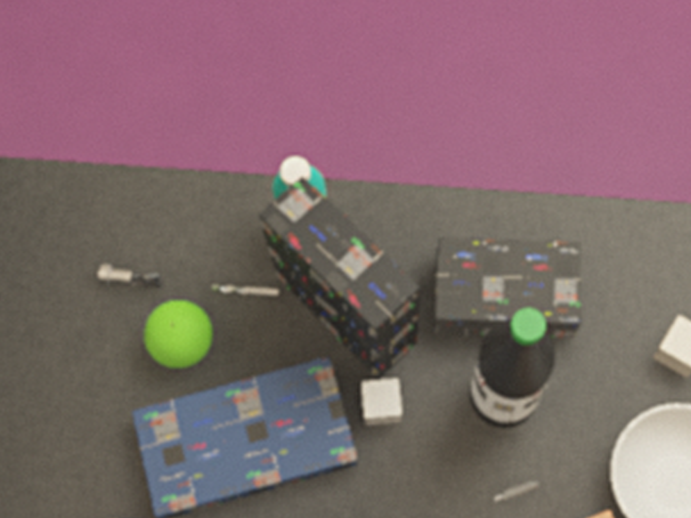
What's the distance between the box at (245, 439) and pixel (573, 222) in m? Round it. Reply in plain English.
Between the box at (245, 439) and pixel (573, 222), the distance is 0.5 m.
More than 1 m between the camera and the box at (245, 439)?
yes
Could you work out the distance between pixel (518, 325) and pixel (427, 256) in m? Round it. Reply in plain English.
The Euclidean distance from pixel (518, 325) to pixel (427, 256) measures 0.4 m.
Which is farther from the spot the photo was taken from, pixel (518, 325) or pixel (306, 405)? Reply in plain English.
Of the pair pixel (518, 325) and pixel (306, 405), the one farther out is pixel (306, 405).
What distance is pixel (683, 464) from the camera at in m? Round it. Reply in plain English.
Looking through the camera, pixel (683, 464) is about 1.4 m away.
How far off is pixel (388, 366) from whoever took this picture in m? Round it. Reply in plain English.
The range from the camera to pixel (388, 366) is 1.4 m.
